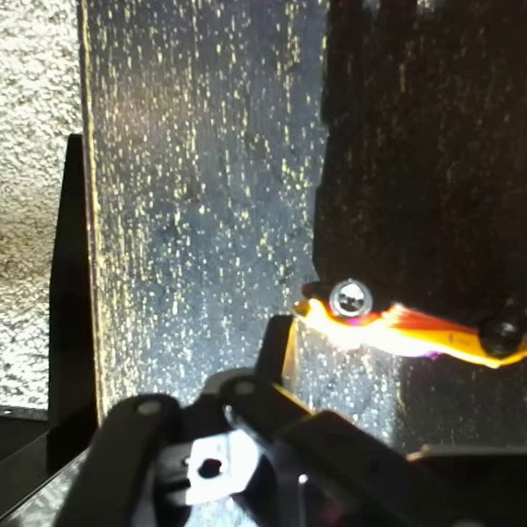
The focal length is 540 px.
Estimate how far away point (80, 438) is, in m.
0.448
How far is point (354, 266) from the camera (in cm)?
18.3
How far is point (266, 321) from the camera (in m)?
0.186
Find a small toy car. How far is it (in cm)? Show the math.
Position in the image: (394, 328)
Edges: (302, 300), (521, 359)
Apparent span = sqrt((521 - 302)^2 + (359 - 300)^2) = 227 px
Physical span ≈ 7.6 cm
Depth = focal length * physical span / apparent span = 540 * 7.6 / 227 = 18.1 cm
